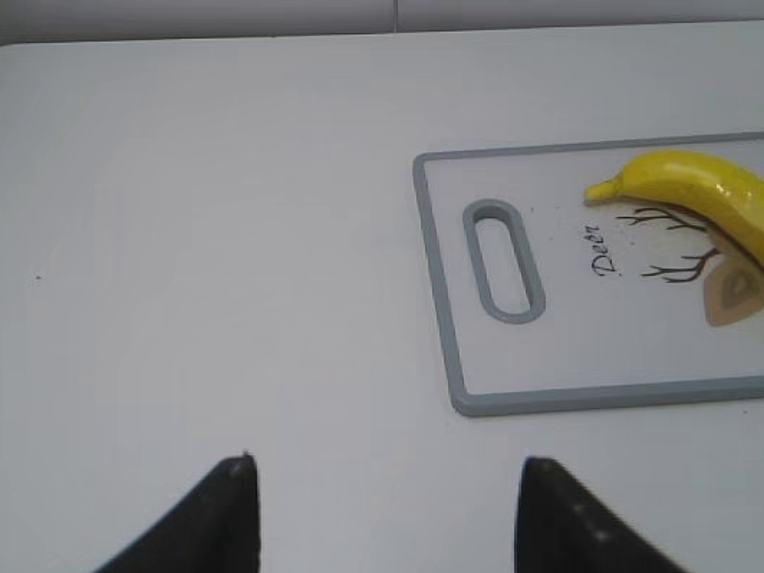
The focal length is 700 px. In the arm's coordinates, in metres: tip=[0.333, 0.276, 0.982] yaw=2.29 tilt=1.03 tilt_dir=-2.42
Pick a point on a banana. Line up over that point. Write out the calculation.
Banana: pixel (737, 216)
Going straight down, the gripper lands: below the picture
Offset right in the picture ≈ 0.225 m
Offset up in the picture ≈ 0.287 m
Picture right, in the arm's axes = (cos(yaw), sin(yaw)) = (cos(2.29), sin(2.29)) = (-0.659, 0.752)
Picture up, in the arm's axes = (-sin(yaw), cos(yaw)) = (-0.752, -0.659)
Move = offset right × picture right + offset up × picture up = 0.225 × (-0.659, 0.752) + 0.287 × (-0.752, -0.659) = (-0.364, -0.020) m
New position = tip + move = (0.333, 0.276) + (-0.364, -0.020) = (-0.031, 0.256) m
Distance to move = √((-0.364)² + (-0.020)²) = 0.365 m
Lined up before moving (within 0.02 m)? 0.365 ≥ 0.02, so no
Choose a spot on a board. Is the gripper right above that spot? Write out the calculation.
Board: pixel (435, 275)
Going straight down, the gripper lands: below the picture
Offset right in the picture ≈ 0.037 m
Offset up in the picture ≈ 0.262 m
Picture right, in the arm's axes = (cos(yaw), sin(yaw)) = (cos(2.29), sin(2.29)) = (-0.659, 0.752)
Picture up, in the arm's axes = (-sin(yaw), cos(yaw)) = (-0.752, -0.659)
Move = offset right × picture right + offset up × picture up = 0.037 × (-0.659, 0.752) + 0.262 × (-0.752, -0.659) = (-0.221, -0.145) m
New position = tip + move = (0.333, 0.276) + (-0.221, -0.145) = (0.112, 0.131) m
Distance to move = √((-0.221)² + (-0.145)²) = 0.264 m
Lined up (within 0.02 m)? 0.264 ≥ 0.02, so no
